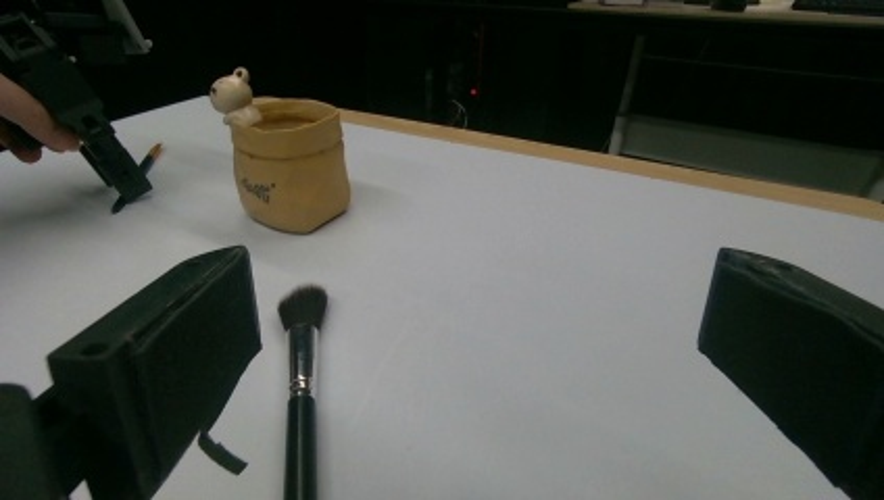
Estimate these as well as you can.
Prompt: Would the cup make it through a 200 mm-wide passage? Answer in JSON.
Response: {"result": true}

Prompt: Depth to the cup, please. Give it in mm. Answer in JSON.
Response: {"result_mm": 298}

Prompt: The cup located at (290, 167) is how far from the makeup brush located at (301, 396)? Give it in mm. Answer in JSON.
Response: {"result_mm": 162}

